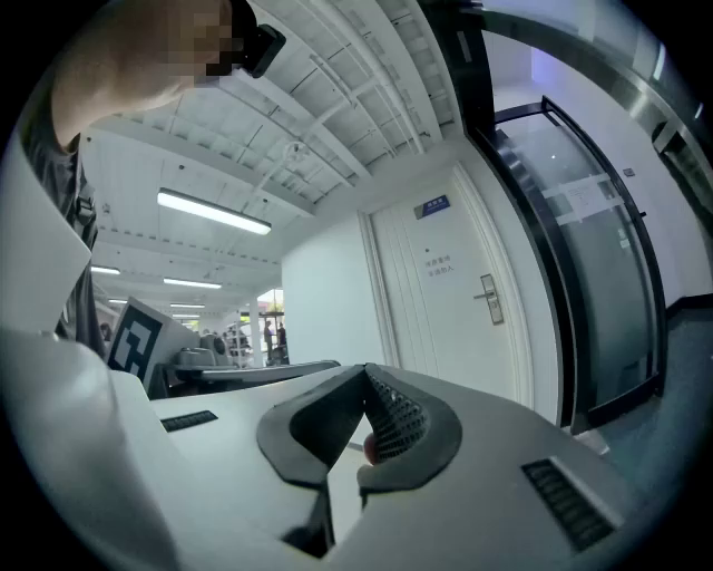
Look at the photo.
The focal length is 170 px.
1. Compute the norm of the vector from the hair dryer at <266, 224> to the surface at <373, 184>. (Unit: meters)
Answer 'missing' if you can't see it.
missing
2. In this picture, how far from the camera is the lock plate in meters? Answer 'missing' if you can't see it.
approx. 0.93 metres
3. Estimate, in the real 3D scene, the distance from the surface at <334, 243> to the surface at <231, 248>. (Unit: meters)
approx. 2.04 metres
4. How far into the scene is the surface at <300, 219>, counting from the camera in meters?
approx. 2.16 metres
